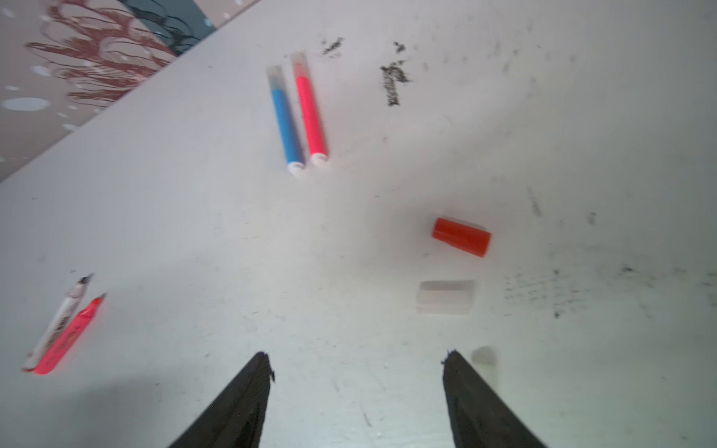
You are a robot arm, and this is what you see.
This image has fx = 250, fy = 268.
How far does the red cap @ 464,237 lie from the point of view of this shot? Answer in a sentence.
The depth at the red cap @ 464,237 is 0.179 metres.
Compute the lateral displacement of the pink marker @ 312,123 from the center of the fingertips. Answer in a sentence.
To be in line with the pink marker @ 312,123, the fingertips should slide 0.042 metres left.
Give the up/down error between the gripper's forward axis and the pink marker @ 312,123, measured in the wrist camera view. Answer in a sentence.
For the arm to point straight at the pink marker @ 312,123, its up/down shift in the gripper's own frame is 0.055 metres up.
The pink marker @ 312,123: how far in front of the fingers, along the direction the hand points? Answer in a sentence.
Along the gripper's pointing direction, the pink marker @ 312,123 lies ahead of the fingertips by 0.203 metres.
You're looking through the wrist camera. How would you move to aim straight at the blue marker @ 295,161? Answer in a sentence.
In the wrist camera view, aligning the jaws with the blue marker @ 295,161 takes a move of 0.058 metres left and 0.025 metres up.
